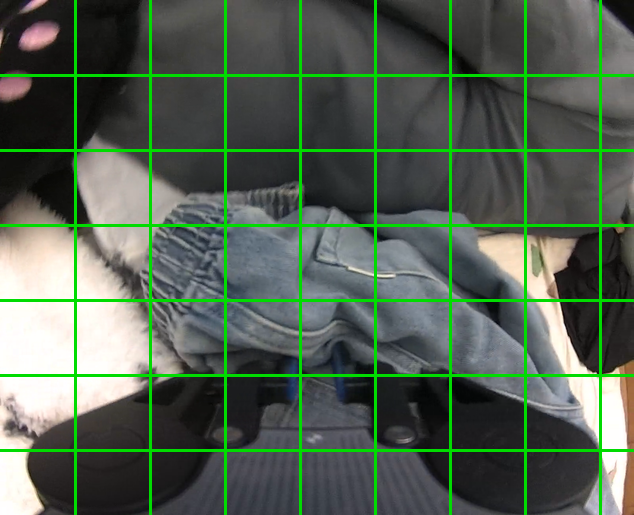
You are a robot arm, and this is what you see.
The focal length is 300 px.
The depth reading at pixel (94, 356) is 0.104 metres.
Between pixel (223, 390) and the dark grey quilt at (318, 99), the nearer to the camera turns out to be pixel (223, 390).
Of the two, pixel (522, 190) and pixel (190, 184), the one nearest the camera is pixel (190, 184).
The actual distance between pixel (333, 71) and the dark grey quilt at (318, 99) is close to 0.023 metres.
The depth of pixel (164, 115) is 0.143 metres.
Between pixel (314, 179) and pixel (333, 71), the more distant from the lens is pixel (314, 179).
